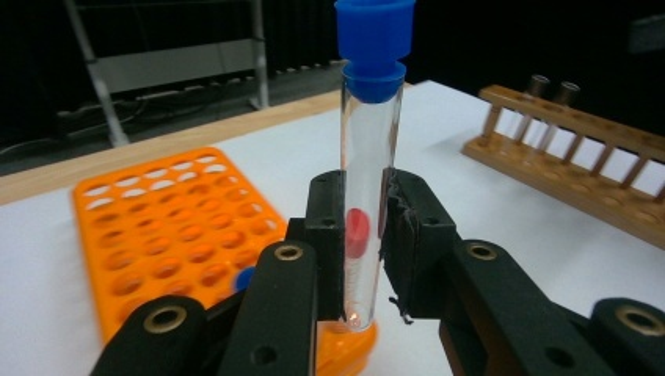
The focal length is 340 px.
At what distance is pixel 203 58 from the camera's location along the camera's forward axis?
1.66m

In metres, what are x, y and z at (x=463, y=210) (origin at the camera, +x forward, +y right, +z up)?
(0.349, 0.134, -0.023)

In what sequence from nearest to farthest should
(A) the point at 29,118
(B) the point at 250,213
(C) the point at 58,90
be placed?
(B) the point at 250,213 < (A) the point at 29,118 < (C) the point at 58,90

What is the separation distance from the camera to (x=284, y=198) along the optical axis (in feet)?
1.15

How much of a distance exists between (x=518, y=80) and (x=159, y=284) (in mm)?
1126

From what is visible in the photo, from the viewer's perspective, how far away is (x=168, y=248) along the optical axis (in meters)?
0.23

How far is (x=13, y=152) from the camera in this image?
149.8 centimetres

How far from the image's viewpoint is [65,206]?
325 millimetres

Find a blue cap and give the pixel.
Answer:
(374, 79)

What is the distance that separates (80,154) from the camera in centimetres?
151.1

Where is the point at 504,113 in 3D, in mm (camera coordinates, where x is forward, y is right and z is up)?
(555, 281, 123)

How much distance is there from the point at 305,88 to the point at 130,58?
3.458 ft

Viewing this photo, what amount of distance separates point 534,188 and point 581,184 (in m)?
0.05

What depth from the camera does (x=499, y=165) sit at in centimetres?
40.9

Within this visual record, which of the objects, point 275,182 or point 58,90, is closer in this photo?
point 275,182

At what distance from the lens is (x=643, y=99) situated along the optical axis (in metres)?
0.80

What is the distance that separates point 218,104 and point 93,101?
0.64 metres

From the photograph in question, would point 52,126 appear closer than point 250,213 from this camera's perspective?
No
